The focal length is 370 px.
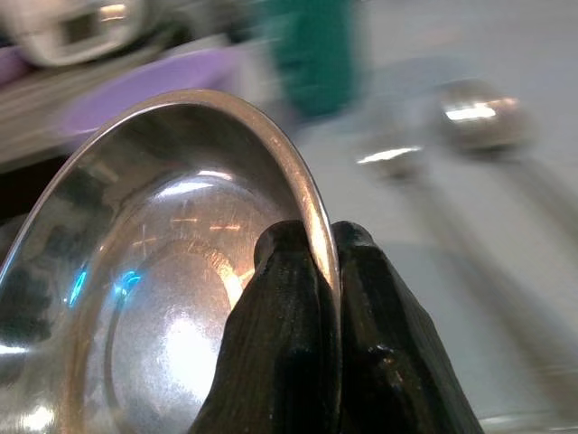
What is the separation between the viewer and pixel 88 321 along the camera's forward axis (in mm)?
160

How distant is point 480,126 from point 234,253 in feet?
0.507

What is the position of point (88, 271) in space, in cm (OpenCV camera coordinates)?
(-9.2, 2.7, 16.7)

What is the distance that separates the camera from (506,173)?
174mm

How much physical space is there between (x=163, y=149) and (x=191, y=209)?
0.026 m

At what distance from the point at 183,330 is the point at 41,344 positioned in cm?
7.3

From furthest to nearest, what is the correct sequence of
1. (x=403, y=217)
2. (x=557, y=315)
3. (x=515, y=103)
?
1. (x=515, y=103)
2. (x=403, y=217)
3. (x=557, y=315)

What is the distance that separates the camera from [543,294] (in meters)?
0.128

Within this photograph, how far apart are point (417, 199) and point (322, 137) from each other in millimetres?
89

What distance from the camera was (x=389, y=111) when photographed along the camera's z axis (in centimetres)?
24.0

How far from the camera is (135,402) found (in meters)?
0.134

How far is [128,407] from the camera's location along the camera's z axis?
136 millimetres

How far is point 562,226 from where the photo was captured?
145 millimetres

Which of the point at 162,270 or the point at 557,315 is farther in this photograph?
the point at 162,270

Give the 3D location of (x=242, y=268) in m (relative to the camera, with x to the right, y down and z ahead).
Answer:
(-0.017, 0.019, 0.128)

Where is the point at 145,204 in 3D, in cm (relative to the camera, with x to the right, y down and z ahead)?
(-6.6, -0.4, 16.6)

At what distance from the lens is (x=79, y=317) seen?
16.1 centimetres

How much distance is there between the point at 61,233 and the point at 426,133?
19.4cm

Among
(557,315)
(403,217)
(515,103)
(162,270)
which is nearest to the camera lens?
(557,315)

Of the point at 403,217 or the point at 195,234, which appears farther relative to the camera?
the point at 403,217

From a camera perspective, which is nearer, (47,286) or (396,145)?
(47,286)

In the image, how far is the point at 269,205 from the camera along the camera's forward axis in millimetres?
128
